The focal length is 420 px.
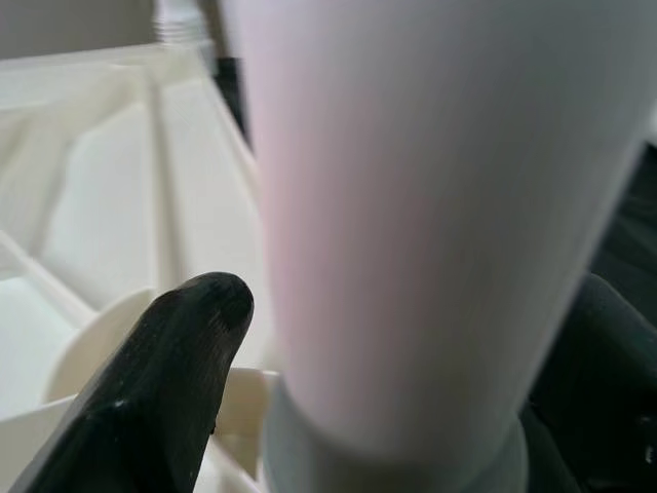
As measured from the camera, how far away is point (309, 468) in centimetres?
6.8

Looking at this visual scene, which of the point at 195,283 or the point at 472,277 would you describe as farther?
the point at 195,283

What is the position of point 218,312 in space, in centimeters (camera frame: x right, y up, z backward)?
(-2.1, -1.3, -7.7)

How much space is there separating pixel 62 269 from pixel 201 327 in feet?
0.562

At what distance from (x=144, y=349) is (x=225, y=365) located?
0.050 feet

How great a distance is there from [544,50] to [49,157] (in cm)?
36.0

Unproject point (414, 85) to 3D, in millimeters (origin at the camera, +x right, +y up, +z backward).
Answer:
(8, 15, -39)

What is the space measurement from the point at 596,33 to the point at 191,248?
0.208 metres

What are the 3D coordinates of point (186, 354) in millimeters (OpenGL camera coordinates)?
(-22, -17, -63)

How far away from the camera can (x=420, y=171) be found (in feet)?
0.137

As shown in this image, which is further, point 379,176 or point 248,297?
point 248,297

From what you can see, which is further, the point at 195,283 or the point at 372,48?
the point at 195,283

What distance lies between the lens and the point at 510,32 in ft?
0.115

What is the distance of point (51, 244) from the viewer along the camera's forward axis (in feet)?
0.721

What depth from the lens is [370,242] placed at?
0.050m

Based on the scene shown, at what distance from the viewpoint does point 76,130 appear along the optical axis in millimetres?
348

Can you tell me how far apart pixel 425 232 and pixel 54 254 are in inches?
8.94

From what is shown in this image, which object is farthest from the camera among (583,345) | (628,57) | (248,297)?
(248,297)

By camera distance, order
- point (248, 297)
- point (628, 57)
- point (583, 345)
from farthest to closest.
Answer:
point (248, 297)
point (583, 345)
point (628, 57)

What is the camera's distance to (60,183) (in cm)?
27.9

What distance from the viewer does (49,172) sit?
0.291m

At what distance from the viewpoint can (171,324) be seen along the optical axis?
0.216ft

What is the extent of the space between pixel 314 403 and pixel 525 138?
5.1cm
